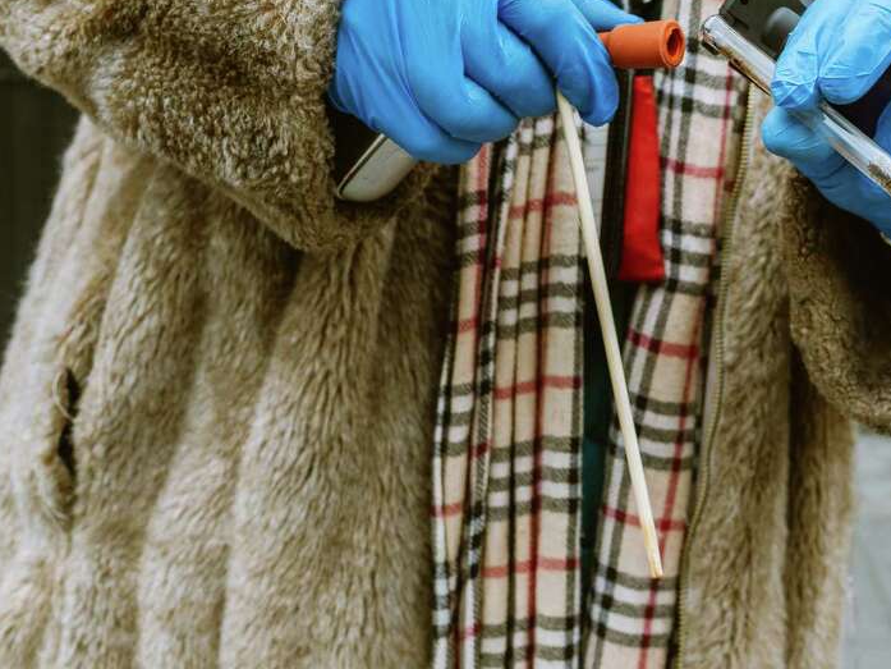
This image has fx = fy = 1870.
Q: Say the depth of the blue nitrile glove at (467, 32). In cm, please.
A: 72.6 cm
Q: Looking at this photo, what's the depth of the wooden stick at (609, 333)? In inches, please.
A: 31.0 in
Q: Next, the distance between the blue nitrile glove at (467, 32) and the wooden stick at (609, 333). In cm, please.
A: 14.8 cm
